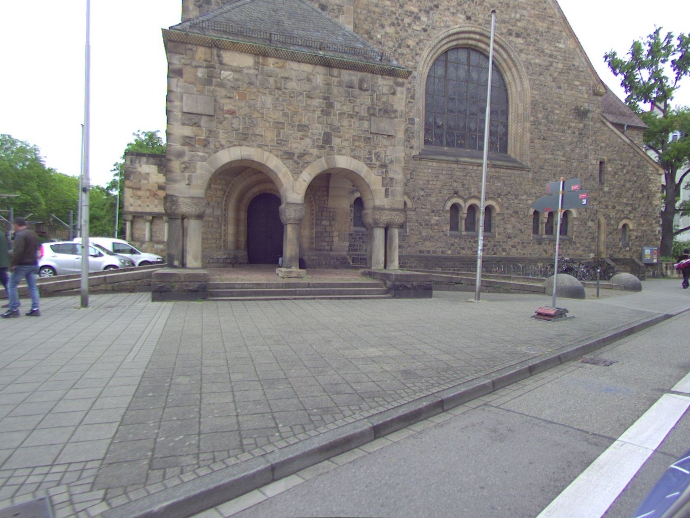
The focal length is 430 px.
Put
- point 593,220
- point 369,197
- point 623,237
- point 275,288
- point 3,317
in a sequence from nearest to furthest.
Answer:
1. point 3,317
2. point 275,288
3. point 369,197
4. point 593,220
5. point 623,237

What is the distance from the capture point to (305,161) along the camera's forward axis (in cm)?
1240

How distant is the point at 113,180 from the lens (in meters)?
40.7

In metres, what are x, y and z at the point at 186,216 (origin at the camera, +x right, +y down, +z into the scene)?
(-4.35, -1.11, 11.66)

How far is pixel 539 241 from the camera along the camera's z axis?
78.4ft

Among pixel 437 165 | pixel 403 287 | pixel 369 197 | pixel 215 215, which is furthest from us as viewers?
pixel 437 165

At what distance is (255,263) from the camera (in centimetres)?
1783

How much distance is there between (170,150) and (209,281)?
11.6 feet

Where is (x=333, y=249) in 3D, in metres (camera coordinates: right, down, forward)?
(-0.49, -0.38, 18.37)

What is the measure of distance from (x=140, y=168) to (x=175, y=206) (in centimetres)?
1644

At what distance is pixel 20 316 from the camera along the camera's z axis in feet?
25.1

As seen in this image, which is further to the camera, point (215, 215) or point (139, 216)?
point (139, 216)

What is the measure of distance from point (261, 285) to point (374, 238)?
4094 millimetres

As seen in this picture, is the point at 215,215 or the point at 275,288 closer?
the point at 275,288

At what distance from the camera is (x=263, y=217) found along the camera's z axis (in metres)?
18.4

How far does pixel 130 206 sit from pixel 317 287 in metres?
18.6

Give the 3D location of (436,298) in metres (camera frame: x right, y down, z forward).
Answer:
(2.45, 1.03, 11.56)

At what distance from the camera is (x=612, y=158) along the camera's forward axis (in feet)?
87.6

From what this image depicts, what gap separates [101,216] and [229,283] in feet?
135

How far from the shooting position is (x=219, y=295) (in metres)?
10.4

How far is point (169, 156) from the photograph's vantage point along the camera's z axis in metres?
11.3

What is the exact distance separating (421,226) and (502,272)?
5.31 m

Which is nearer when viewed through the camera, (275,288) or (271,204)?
(275,288)
